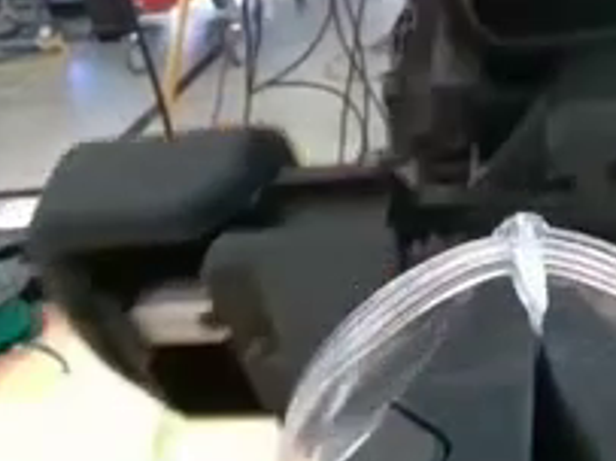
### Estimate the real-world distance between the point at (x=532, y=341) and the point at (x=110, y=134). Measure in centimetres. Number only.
348.1

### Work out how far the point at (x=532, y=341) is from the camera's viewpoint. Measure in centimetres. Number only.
8.7

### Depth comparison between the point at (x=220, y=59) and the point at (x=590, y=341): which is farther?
point at (x=220, y=59)

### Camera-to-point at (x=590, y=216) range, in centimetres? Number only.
14.8

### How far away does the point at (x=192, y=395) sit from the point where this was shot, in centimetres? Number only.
18.5

